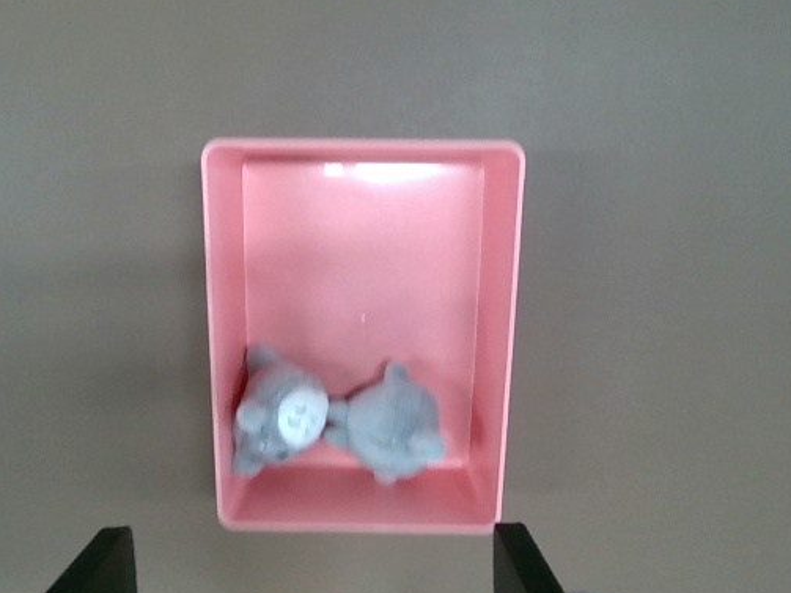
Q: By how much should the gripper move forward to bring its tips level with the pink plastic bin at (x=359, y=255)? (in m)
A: 0.41 m.
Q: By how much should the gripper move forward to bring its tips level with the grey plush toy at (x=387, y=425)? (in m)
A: 0.37 m.
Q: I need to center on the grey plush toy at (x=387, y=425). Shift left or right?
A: Right.
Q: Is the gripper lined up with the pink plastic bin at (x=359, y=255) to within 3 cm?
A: No.
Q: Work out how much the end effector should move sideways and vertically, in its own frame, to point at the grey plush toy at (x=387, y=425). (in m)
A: 0.04 m right, then 0.08 m down.
